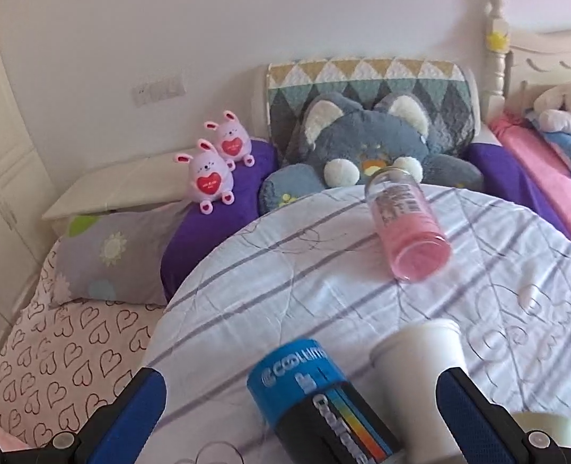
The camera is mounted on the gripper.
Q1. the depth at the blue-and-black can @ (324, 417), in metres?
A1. Roughly 0.169 meters.

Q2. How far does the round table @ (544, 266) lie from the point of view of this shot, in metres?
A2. About 0.294 meters from the camera.

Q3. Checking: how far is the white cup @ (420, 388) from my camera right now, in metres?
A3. 0.178 meters, roughly.

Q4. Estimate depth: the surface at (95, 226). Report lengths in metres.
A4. Close to 1.060 meters.

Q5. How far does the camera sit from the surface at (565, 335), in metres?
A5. 0.222 meters, roughly.

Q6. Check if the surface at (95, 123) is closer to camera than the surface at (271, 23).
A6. No

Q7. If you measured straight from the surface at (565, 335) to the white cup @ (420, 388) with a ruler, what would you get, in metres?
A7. Looks like 0.197 meters.

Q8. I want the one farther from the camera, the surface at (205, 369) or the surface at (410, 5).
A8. The surface at (410, 5), it's more distant.

